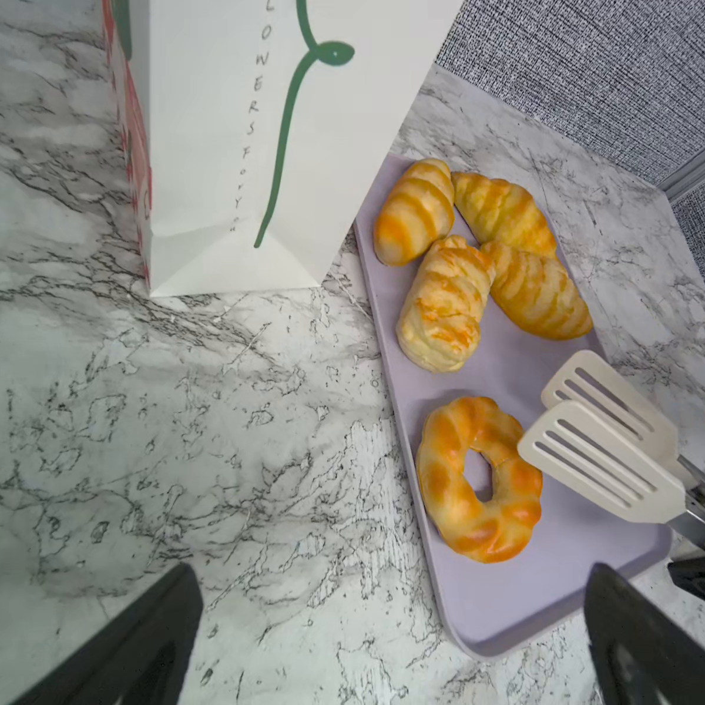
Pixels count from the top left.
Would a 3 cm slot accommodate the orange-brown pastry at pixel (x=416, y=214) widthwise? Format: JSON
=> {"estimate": false}
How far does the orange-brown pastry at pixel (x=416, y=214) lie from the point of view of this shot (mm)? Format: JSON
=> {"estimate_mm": 320}
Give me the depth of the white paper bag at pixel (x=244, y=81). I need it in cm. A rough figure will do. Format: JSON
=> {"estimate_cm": 15}
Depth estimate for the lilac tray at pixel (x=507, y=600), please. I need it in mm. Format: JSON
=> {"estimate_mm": 270}
